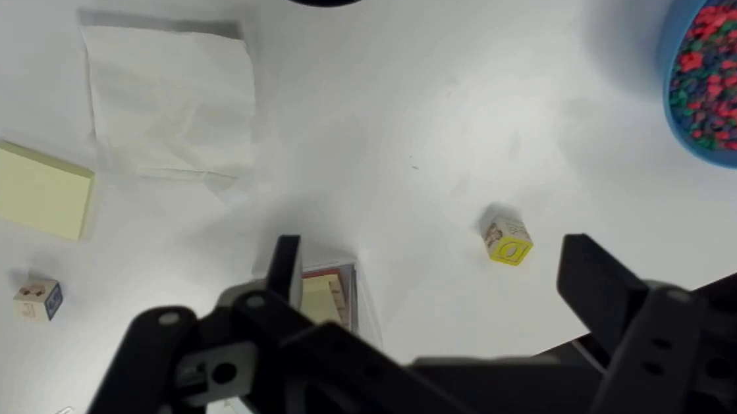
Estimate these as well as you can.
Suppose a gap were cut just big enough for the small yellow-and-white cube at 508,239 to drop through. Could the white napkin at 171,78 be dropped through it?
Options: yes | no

no

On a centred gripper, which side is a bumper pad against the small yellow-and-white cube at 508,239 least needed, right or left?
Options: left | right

left

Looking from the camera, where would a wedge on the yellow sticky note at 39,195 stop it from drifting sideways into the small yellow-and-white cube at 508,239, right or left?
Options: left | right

right

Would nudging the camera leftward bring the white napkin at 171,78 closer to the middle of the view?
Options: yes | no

yes

